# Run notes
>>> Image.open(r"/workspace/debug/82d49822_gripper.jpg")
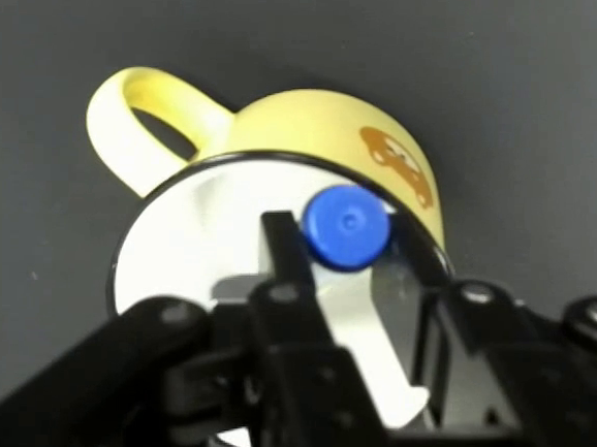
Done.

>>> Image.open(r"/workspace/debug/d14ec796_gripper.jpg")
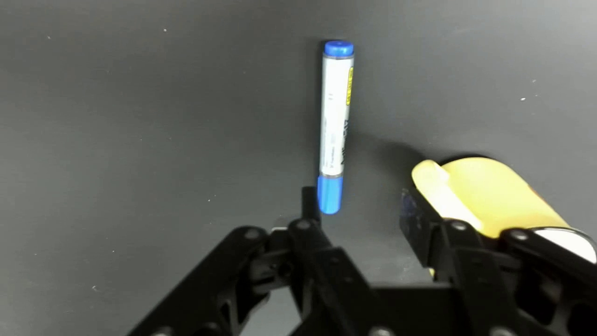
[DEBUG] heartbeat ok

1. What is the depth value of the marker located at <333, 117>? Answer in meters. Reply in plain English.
The depth is 0.234 m.
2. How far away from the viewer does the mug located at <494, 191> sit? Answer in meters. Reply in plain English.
The mug located at <494, 191> sits about 0.218 m away.
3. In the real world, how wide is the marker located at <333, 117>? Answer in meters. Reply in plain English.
Somewhere near 0.020 m.
